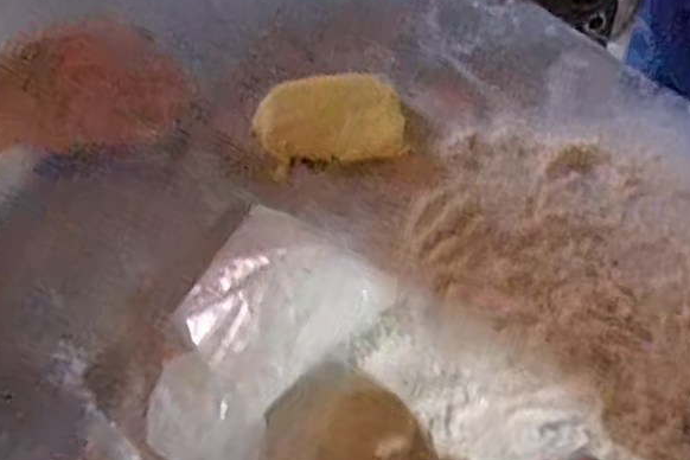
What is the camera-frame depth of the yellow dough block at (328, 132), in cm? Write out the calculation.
Edges: (253, 134), (403, 107)
Real size across the line of sight ≈ 12.7 cm
Size in the image = √((403 − 253)² + (134 − 107)²) = 152 px
Focal length ≈ 810 px
Depth = focal length × real size / size in the image = 810 × 12.7 / 152 = 67.7 cm
